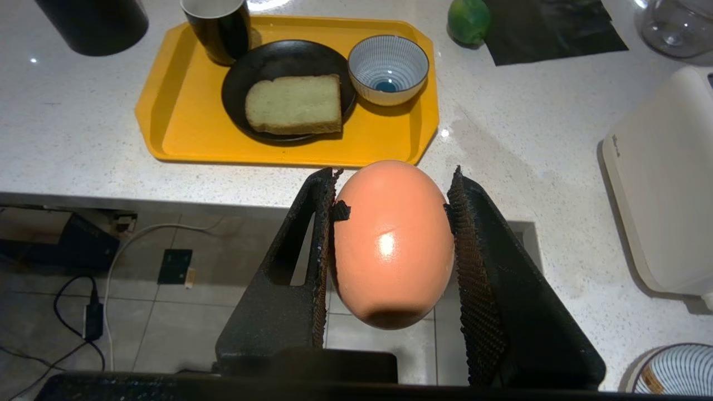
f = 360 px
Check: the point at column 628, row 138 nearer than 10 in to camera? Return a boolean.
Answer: False
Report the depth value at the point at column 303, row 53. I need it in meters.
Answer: 0.582 m
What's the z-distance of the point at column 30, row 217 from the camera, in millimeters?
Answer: 1106 mm
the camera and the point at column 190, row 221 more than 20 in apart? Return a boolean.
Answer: True
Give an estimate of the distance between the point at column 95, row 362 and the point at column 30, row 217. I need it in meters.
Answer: 0.494 m
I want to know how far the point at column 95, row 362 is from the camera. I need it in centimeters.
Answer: 112.1 cm
